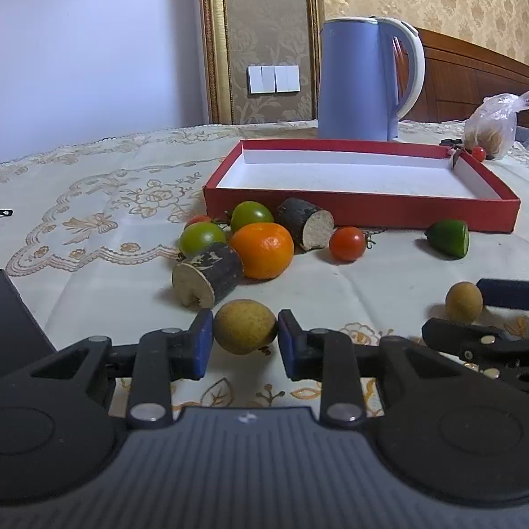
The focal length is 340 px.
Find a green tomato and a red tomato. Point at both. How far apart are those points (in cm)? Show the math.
Green tomato: at (197, 235), depth ≈ 24.0 cm
Red tomato: at (347, 243), depth ≈ 24.0 cm
Offset across the image ≈ 11.0 cm
Depth offset = 24.0 - 24.0 = 0.0 cm
Straight-line distance = sqrt(offset across the image^2 + depth offset^2) = sqrt(11.0^2 + 0.0^2) = 11.0 cm
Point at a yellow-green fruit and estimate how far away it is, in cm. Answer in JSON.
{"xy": [245, 324], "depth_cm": 14.0}
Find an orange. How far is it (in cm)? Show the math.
Pixel: (262, 245)
Opposite edges: (252, 223), (277, 276)
Apparent span = sqrt((277 - 252)^2 + (276 - 223)^2) = 59 px
Physical span ≈ 4.0 cm
Distance = focal length * physical span / apparent span = 340 * 4.0 / 59 = 23.1 cm
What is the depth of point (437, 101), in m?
1.15
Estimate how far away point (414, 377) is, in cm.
7.2
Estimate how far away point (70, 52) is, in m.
0.83
